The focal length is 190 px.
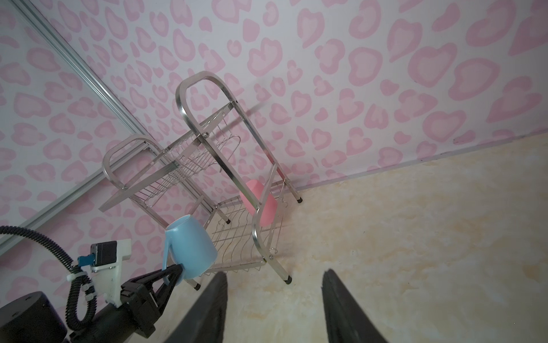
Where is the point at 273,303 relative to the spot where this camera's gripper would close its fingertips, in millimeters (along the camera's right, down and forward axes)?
(3, 206, 307)

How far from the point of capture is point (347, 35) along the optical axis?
1.277 feet

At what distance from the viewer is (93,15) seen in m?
0.556

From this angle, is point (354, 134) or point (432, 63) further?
point (354, 134)

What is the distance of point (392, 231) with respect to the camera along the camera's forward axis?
0.372m

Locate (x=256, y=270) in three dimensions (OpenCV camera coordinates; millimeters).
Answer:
(-41, 235, 491)

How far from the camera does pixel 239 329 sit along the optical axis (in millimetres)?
401

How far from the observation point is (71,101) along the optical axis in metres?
0.641

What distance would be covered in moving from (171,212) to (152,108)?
1.311ft

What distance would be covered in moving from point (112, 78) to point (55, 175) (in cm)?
34.6

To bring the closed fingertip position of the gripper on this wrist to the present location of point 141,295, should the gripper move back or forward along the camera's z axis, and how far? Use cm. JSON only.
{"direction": "forward", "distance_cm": 19.5}

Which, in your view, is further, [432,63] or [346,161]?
[346,161]

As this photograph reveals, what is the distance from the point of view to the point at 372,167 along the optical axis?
21.32 inches

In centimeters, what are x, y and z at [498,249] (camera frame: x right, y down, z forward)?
(32.3, 10.2, 27.3)

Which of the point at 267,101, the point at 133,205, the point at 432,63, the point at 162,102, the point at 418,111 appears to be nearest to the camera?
the point at 432,63

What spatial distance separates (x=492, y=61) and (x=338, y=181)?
365 mm

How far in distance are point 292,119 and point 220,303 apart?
50.4cm

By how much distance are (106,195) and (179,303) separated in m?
0.430

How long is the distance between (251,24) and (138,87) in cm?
47.5

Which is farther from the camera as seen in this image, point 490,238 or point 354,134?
point 354,134

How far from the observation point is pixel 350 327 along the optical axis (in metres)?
0.061

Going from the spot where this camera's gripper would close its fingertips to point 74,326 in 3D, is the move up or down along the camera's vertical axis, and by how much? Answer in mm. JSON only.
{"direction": "down", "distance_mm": 133}

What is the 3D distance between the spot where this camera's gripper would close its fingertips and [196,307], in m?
0.037

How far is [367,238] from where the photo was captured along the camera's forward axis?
1.282 ft

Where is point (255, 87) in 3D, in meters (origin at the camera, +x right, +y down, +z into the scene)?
(-0.047, -0.218, 0.524)

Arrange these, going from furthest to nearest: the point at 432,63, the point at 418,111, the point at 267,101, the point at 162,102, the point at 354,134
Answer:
the point at 162,102 > the point at 267,101 > the point at 354,134 > the point at 418,111 > the point at 432,63

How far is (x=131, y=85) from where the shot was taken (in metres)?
0.671
